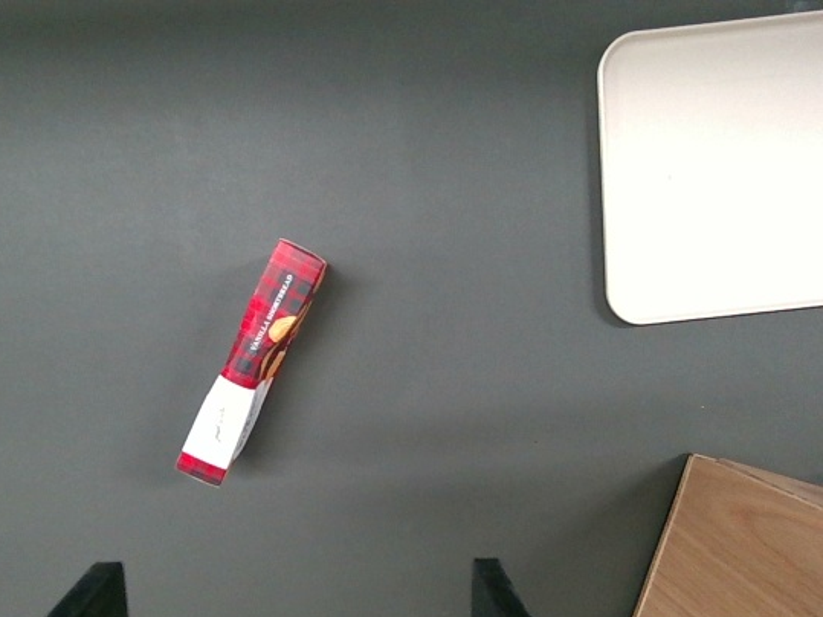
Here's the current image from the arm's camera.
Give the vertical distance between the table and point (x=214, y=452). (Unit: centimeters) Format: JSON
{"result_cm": 10.2}
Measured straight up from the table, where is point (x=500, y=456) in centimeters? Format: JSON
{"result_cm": 0.0}
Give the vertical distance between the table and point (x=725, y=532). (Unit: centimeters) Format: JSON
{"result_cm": 8.4}
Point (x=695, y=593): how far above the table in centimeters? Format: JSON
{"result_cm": 7.5}
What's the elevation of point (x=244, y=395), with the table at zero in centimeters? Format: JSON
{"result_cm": 10.3}
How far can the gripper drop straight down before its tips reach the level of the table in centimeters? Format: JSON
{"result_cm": 42.3}
